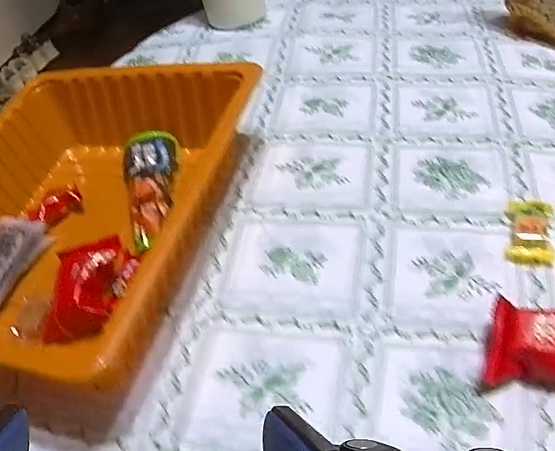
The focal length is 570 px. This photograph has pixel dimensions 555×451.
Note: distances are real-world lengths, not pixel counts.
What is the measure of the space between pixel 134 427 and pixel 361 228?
0.608 ft

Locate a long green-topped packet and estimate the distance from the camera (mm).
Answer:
[150, 188], 386 mm

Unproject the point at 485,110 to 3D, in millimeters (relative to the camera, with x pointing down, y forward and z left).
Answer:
(-94, 444, -172)

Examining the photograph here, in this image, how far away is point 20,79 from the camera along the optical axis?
2189mm

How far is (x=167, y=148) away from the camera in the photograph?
432 mm

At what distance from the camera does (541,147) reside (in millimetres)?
404

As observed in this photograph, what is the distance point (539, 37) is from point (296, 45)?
9.81 inches

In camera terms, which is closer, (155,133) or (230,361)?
(230,361)

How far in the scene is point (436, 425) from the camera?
268mm

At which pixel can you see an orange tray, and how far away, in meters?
(62,361), 0.244 meters

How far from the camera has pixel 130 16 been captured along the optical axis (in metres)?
2.64

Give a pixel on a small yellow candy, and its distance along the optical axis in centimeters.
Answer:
[529, 230], 33.6 centimeters

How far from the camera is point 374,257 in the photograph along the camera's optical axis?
0.35 metres

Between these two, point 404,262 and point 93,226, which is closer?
point 404,262

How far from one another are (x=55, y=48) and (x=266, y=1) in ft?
7.01

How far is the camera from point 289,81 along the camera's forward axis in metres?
0.51

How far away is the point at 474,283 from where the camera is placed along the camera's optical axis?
32.6cm

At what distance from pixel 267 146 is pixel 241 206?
69mm

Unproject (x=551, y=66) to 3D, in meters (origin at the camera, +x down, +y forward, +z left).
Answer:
(-0.148, 0.483, -0.261)

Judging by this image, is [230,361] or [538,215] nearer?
[230,361]
